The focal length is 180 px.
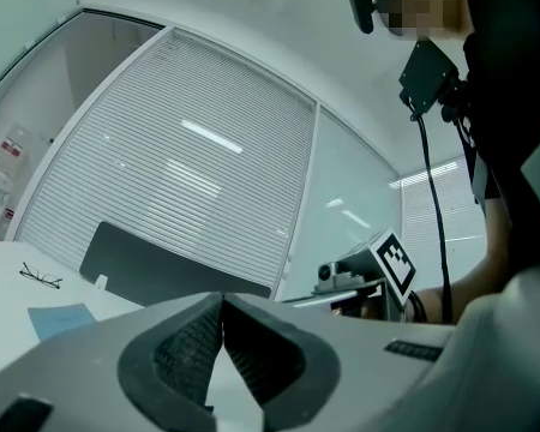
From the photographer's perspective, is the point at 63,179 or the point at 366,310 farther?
the point at 63,179

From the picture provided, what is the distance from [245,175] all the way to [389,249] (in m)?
0.784

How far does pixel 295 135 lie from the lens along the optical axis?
43.92 inches

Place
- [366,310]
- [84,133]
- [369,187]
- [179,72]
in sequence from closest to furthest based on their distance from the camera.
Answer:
[366,310] < [84,133] < [179,72] < [369,187]

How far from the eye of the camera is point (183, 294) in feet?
2.022

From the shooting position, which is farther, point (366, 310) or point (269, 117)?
point (269, 117)

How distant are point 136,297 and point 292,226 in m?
0.794

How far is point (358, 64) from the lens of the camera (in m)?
1.534

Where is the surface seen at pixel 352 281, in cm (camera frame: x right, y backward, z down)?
(8.1, -17.4, 6.3)

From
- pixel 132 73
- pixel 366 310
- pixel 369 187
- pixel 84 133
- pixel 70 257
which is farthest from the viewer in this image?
pixel 369 187

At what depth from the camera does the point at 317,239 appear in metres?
1.068

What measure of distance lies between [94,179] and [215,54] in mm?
1116

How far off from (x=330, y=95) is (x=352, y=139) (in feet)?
1.384

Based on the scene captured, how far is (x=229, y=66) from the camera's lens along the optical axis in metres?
0.961

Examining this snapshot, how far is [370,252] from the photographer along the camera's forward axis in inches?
6.41

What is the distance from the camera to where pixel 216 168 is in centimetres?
81.2

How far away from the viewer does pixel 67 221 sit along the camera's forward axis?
444 mm

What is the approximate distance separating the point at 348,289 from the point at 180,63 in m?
1.310

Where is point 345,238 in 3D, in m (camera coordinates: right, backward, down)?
(0.492, -1.199, 0.146)

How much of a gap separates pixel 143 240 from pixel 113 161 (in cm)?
38.9

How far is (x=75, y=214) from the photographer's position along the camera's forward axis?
46.5 centimetres

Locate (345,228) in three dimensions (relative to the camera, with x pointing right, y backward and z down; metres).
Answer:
(0.497, -1.214, 0.085)

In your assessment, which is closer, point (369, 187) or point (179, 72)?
point (179, 72)
